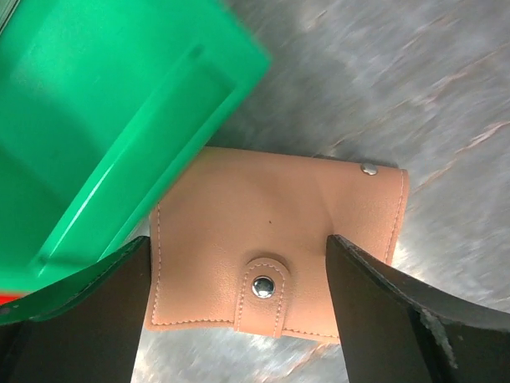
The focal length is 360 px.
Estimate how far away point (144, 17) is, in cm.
14.8
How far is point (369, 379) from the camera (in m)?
0.099
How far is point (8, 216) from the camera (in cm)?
14.5
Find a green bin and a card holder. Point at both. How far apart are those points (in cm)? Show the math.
Green bin: pixel (57, 142), depth ≈ 16.8 cm
Card holder: pixel (275, 221), depth ≈ 14.9 cm
Difference in the image plane ≈ 10.6 cm
Depth difference = 16.8 - 14.9 = 1.9 cm
Straight-line distance = sqrt(difference in the image plane^2 + depth difference^2) = sqrt(10.6^2 + 1.9^2) = 10.8 cm
